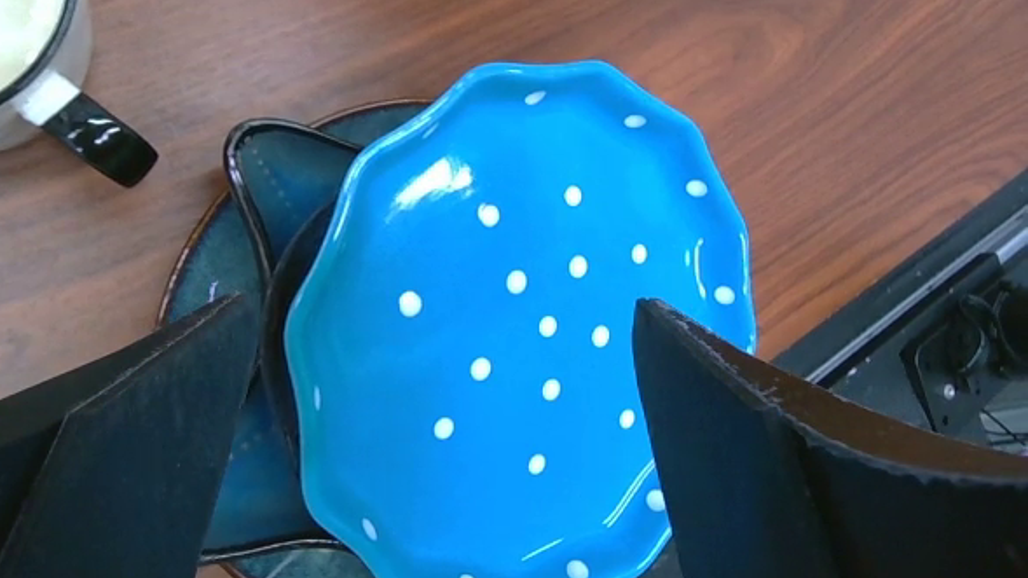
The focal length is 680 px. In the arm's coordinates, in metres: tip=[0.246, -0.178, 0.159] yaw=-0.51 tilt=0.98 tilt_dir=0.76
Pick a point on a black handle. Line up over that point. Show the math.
Black handle: pixel (82, 126)
Going straight down, the gripper lands at: (363, 291)
Gap right in the image ≈ -0.078 m
Gap up in the image ≈ 0.047 m
Image right, in the arm's axes = (cos(yaw), sin(yaw)) = (cos(-0.51), sin(-0.51)) = (0.873, -0.488)
Image up, in the arm's axes = (-sin(yaw), cos(yaw)) = (0.488, 0.873)
Move = gap right × image right + gap up × image up = -0.078 × (0.873, -0.488) + 0.047 × (0.488, 0.873) = (-0.045, 0.079) m
New position = tip + move = (0.246, -0.178) + (-0.045, 0.079) = (0.201, -0.099) m
Distance to move = √((-0.045)² + 0.079²) = 0.091 m
Lined up to begin with (within 0.02 m)? 0.091 ≥ 0.02, so no
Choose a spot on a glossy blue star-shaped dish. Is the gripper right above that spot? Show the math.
Glossy blue star-shaped dish: pixel (475, 449)
Going straight down, the gripper lands at: (363, 291)
Gap right in the image ≈ 0.044 m
Gap up in the image ≈ -0.056 m
Image right, in the arm's axes = (cos(yaw), sin(yaw)) = (cos(-0.51), sin(-0.51)) = (0.873, -0.488)
Image up, in the arm's axes = (-sin(yaw), cos(yaw)) = (0.488, 0.873)
Move = gap right × image right + gap up × image up = 0.044 × (0.873, -0.488) + (-0.056) × (0.488, 0.873) = (0.011, -0.070) m
New position = tip + move = (0.246, -0.178) + (0.011, -0.070) = (0.257, -0.248) m
Distance to move = √(0.011² + (-0.070)²) = 0.071 m
Lined up (within 0.02 m)? 0.071 ≥ 0.02, so no
